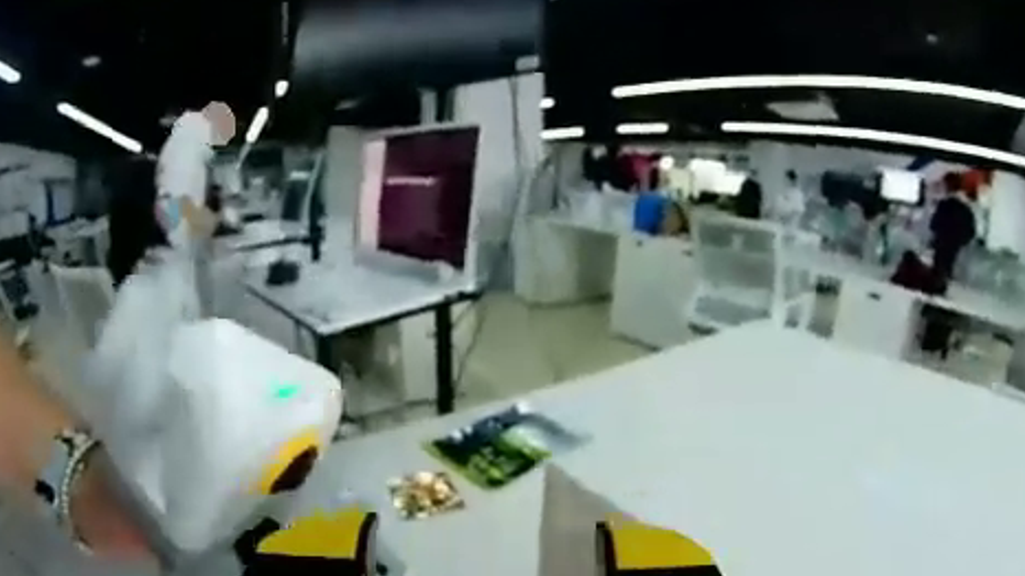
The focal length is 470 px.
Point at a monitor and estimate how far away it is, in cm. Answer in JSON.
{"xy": [416, 172], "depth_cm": 75.8}
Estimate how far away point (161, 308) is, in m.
0.107
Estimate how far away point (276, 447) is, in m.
0.113
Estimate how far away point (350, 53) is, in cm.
71.5
